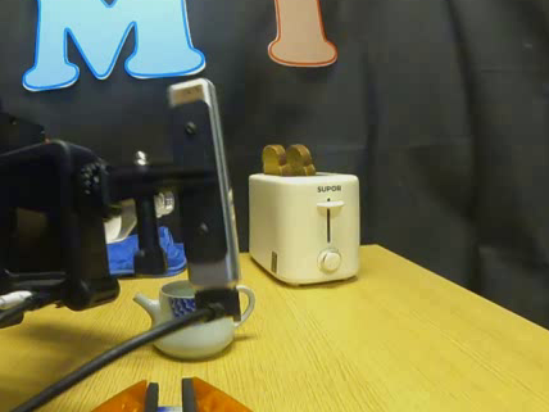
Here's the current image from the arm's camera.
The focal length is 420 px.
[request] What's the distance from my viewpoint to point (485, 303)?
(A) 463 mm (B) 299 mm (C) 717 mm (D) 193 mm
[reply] A
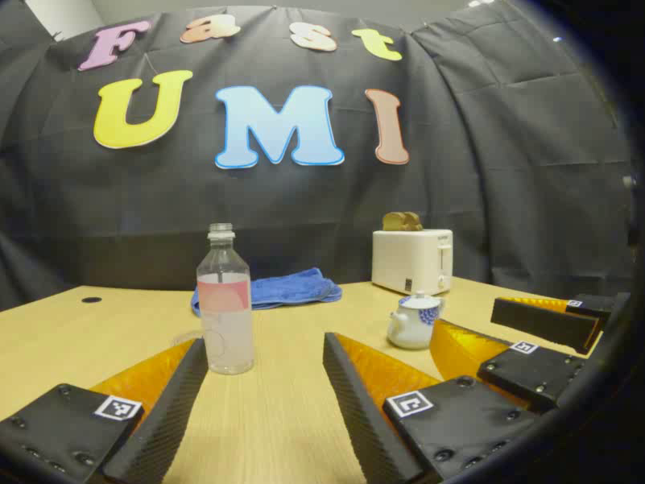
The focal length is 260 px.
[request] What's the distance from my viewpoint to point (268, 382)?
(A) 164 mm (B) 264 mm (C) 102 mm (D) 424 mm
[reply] B
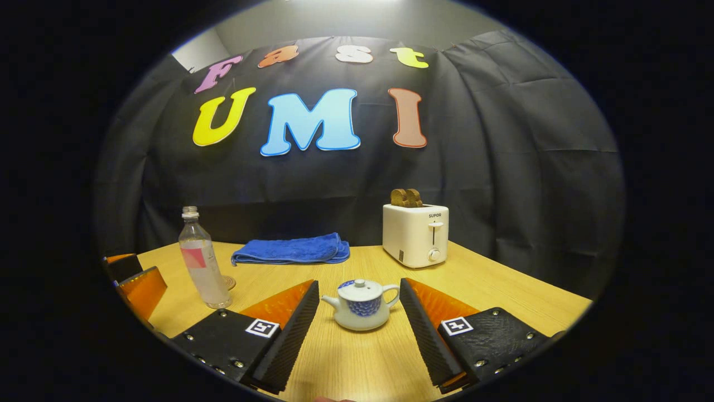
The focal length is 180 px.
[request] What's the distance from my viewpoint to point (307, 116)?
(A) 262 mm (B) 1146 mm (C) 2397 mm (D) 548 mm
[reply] D
